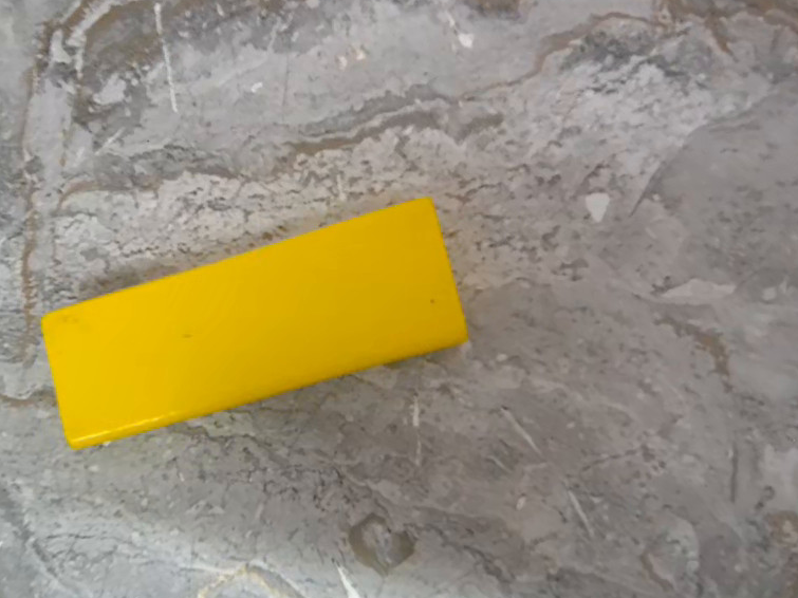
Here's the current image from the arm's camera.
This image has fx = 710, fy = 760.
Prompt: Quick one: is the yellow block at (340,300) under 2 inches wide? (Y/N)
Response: Y

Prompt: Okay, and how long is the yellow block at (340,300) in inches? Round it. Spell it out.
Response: four inches

